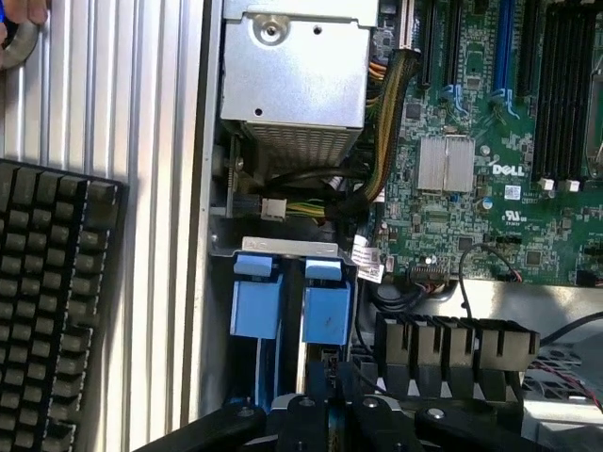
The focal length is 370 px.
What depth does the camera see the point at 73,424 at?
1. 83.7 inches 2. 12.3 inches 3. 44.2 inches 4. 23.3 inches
2
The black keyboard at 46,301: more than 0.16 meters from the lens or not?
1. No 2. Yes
2
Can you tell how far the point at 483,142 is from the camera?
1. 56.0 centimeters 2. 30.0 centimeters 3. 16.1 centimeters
2
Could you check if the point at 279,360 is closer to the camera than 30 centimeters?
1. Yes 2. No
1
